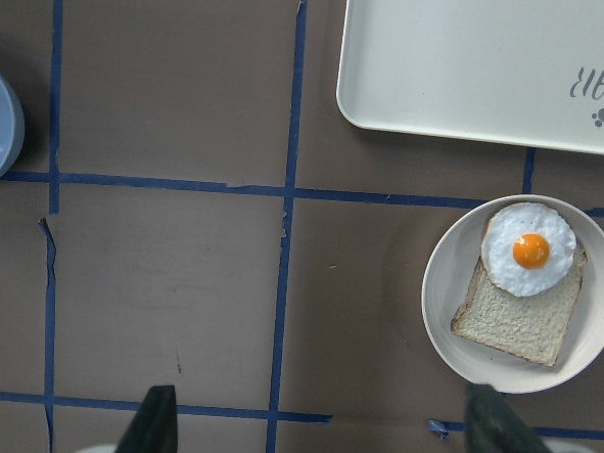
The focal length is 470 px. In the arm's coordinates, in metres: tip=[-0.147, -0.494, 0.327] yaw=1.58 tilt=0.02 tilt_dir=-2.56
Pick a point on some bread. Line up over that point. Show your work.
Bread: pixel (523, 326)
Spot straight below the gripper: (295, 253)
Error right in the picture: about 0.227 m
Error up in the picture: about -0.073 m
Picture right, in the arm's axes = (cos(yaw), sin(yaw)) = (cos(1.58), sin(1.58)) = (-0.009, 1.000)
Picture up, in the arm's axes = (-sin(yaw), cos(yaw)) = (-1.000, -0.009)
Move = error right * picture right + error up * picture up = 0.227 * (-0.009, 1.000) + (-0.073) * (-1.000, -0.009) = (0.071, 0.228) m
New position = tip + move = (-0.147, -0.494) + (0.071, 0.228) = (-0.076, -0.266) m
Distance to move = sqrt(0.071^2 + 0.228^2) = 0.239 m
Lined up already (within 0.02 m)? 0.239 >= 0.02, so no
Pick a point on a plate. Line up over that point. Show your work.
Plate: pixel (479, 363)
Spot straight below the gripper: (295, 253)
Error right in the picture: about 0.189 m
Error up in the picture: about -0.114 m
Picture right, in the arm's axes = (cos(yaw), sin(yaw)) = (cos(1.58), sin(1.58)) = (-0.009, 1.000)
Picture up, in the arm's axes = (-sin(yaw), cos(yaw)) = (-1.000, -0.009)
Move = error right * picture right + error up * picture up = 0.189 * (-0.009, 1.000) + (-0.114) * (-1.000, -0.009) = (0.112, 0.190) m
New position = tip + move = (-0.147, -0.494) + (0.112, 0.190) = (-0.035, -0.304) m
Distance to move = sqrt(0.112^2 + 0.190^2) = 0.221 m
Lined up already (within 0.02 m)? 0.221 >= 0.02, so no
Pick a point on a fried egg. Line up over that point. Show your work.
Fried egg: pixel (529, 242)
Spot straight below the gripper: (295, 253)
Error right in the picture: about 0.222 m
Error up in the picture: about 0.014 m
Picture right, in the arm's axes = (cos(yaw), sin(yaw)) = (cos(1.58), sin(1.58)) = (-0.009, 1.000)
Picture up, in the arm's axes = (-sin(yaw), cos(yaw)) = (-1.000, -0.009)
Move = error right * picture right + error up * picture up = 0.222 * (-0.009, 1.000) + 0.014 * (-1.000, -0.009) = (-0.016, 0.222) m
New position = tip + move = (-0.147, -0.494) + (-0.016, 0.222) = (-0.163, -0.272) m
Distance to move = sqrt((-0.016)^2 + 0.222^2) = 0.223 m
Lined up already (within 0.02 m)? 0.223 >= 0.02, so no
